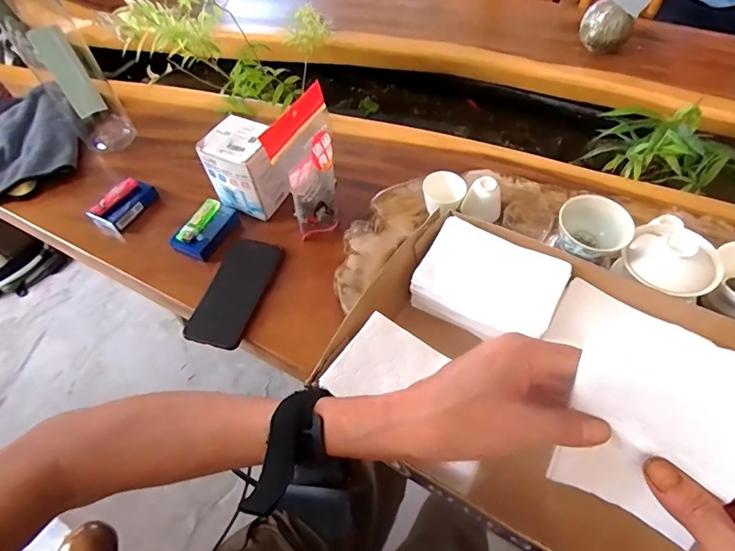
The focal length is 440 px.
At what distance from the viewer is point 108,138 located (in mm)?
801

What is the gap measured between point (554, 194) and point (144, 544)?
3.925 feet

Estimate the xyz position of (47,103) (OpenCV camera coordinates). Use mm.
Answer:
(-583, -315, 811)

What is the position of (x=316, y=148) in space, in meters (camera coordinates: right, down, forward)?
(-0.065, -0.166, 0.571)

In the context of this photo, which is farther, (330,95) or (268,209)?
(330,95)

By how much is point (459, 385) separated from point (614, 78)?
0.877 meters

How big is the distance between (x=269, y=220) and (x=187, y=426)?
41.6 cm

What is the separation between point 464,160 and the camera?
742 millimetres

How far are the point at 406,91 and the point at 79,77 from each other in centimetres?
66.2

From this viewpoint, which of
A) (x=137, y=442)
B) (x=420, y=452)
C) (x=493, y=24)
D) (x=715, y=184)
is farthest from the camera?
(x=493, y=24)

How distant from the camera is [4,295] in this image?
1518mm

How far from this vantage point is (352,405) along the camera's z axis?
0.918 ft

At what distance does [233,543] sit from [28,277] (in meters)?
1.388

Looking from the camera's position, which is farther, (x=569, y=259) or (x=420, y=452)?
(x=569, y=259)

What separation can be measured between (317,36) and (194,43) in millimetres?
286

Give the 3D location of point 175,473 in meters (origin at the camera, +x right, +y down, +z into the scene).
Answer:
(-0.133, 0.138, 0.307)

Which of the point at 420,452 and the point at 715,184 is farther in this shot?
the point at 715,184

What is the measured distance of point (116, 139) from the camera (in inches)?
31.80

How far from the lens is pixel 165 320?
1.390 metres

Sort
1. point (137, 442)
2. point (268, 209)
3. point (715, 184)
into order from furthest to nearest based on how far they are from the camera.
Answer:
1. point (715, 184)
2. point (268, 209)
3. point (137, 442)

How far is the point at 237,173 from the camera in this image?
605 millimetres

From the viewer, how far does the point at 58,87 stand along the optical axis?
80.4cm

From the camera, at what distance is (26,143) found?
2.610ft
